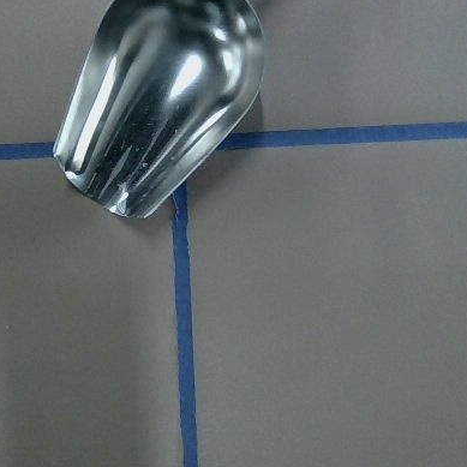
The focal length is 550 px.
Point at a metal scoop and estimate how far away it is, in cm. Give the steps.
Position in the image: (172, 72)
Endpoints: (104, 17), (261, 80)
Size in the image = sqrt((261 - 104)**2 + (80 - 17)**2) = 169 px
True size ~ 9.5 cm
Depth = focal length * true size / size in the image = 550 * 9.5 / 169 = 30.9 cm
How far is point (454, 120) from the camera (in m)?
0.336
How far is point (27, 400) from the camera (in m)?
0.350
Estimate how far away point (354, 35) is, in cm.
34.0
